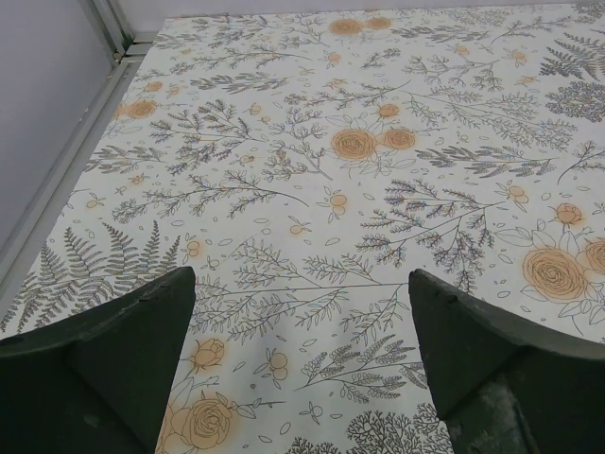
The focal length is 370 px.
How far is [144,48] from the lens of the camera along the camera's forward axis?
1.569ft

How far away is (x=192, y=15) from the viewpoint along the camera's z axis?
1.582ft

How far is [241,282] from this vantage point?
25.8cm

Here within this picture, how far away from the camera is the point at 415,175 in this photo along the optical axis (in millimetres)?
302

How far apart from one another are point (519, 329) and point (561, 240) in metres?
0.218

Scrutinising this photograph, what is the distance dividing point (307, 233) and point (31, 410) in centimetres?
22.2

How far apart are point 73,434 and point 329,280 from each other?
19.1 centimetres

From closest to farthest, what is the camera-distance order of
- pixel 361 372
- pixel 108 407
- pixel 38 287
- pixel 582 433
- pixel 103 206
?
1. pixel 582 433
2. pixel 108 407
3. pixel 361 372
4. pixel 38 287
5. pixel 103 206

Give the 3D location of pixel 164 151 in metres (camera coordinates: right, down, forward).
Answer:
(-0.129, -0.073, 0.339)

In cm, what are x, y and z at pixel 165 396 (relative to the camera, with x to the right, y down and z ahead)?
(-4.6, 5.5, 12.1)

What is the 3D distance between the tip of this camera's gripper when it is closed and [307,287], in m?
0.105

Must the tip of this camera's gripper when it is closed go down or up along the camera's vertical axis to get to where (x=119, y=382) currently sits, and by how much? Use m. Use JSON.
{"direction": "down", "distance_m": 0.018}

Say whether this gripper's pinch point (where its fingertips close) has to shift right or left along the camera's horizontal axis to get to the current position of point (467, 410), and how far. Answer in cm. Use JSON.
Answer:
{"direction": "right", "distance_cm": 4.5}

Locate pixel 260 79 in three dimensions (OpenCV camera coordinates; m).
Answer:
(-0.046, -0.160, 0.391)

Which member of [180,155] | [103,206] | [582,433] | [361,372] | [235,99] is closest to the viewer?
[582,433]

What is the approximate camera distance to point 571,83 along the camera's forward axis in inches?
13.94

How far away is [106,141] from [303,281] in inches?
9.71

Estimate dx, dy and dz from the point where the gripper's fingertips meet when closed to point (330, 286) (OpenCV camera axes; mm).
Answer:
(20, 19, 102)

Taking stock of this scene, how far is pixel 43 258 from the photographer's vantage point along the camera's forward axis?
28.1cm

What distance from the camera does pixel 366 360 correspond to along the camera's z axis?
0.222m

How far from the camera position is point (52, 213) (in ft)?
1.025

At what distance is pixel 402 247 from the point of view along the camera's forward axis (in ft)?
0.867

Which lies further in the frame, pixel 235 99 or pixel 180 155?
pixel 235 99

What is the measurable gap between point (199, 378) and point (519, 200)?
26.2cm

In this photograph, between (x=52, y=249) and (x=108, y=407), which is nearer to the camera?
(x=108, y=407)

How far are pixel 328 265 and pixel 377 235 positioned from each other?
0.044m

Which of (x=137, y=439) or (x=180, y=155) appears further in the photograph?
(x=180, y=155)
